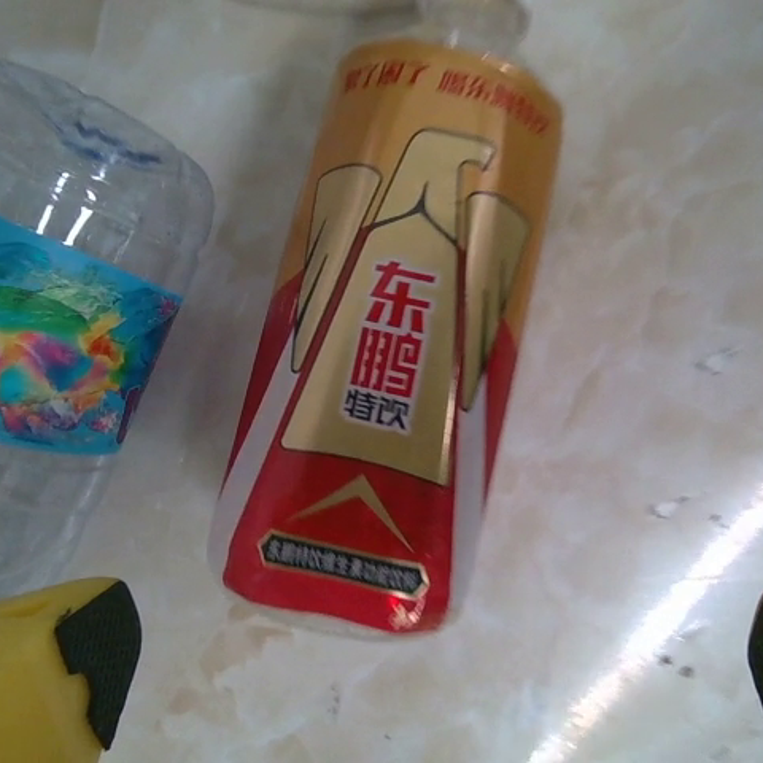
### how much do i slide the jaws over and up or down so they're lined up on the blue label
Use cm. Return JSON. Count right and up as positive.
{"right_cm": -9.0, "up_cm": 2.0}

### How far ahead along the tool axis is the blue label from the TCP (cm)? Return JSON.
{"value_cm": 6.3}

